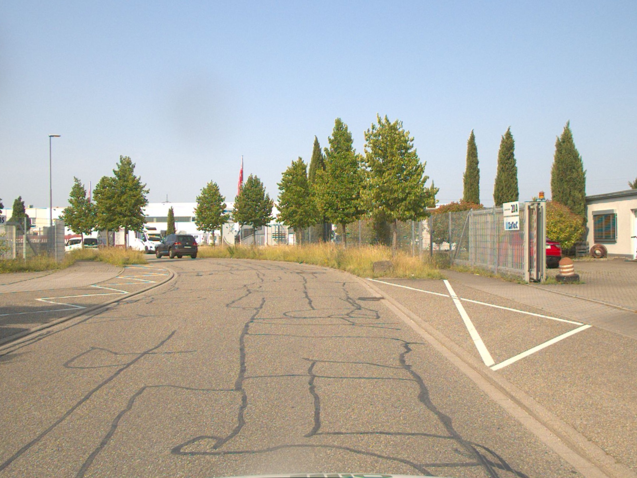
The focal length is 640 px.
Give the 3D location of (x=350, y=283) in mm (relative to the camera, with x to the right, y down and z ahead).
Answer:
(983, 1292, 19650)

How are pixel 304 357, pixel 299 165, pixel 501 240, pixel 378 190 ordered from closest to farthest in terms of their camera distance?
pixel 304 357, pixel 501 240, pixel 378 190, pixel 299 165

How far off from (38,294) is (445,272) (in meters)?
13.1

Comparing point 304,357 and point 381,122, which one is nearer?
point 304,357

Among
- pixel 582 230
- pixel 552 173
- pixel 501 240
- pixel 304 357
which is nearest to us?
pixel 304 357

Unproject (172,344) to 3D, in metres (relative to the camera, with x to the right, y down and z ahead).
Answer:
(-2.06, 1.42, 9.06)

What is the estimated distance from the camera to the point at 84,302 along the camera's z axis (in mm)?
14910

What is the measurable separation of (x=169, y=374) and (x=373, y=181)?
630 inches

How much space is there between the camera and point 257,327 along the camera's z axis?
10587mm

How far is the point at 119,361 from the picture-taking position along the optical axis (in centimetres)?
791

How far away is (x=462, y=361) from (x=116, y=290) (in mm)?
12274

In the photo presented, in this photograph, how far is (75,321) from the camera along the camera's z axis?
12.1 meters

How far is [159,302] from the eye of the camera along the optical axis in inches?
584

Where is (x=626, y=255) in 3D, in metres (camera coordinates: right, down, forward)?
(14.14, 0.74, 29.82)

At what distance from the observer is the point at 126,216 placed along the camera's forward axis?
3702 centimetres

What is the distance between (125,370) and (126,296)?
9449mm

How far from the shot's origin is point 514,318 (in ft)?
36.1

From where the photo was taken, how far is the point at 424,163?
23.0 metres

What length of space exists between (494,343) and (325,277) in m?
13.9

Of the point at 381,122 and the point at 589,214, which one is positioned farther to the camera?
the point at 589,214

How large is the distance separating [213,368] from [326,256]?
77.0 feet

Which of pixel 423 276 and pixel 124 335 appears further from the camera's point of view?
pixel 423 276

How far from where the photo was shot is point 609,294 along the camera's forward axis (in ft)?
47.3
